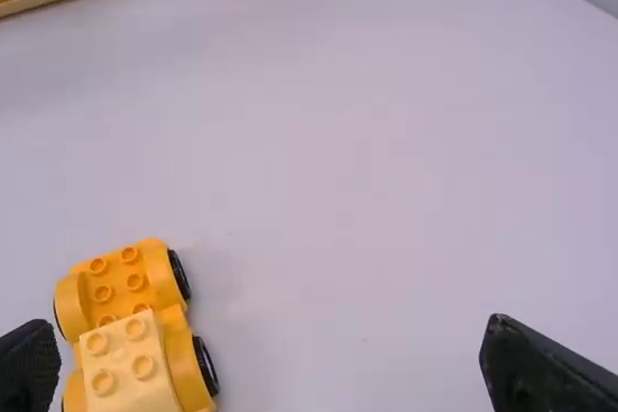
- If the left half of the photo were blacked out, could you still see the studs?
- no
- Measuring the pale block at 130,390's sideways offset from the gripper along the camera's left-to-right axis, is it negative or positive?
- negative
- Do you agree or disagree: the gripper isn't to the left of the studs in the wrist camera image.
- agree
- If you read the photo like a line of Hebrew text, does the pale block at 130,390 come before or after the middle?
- after
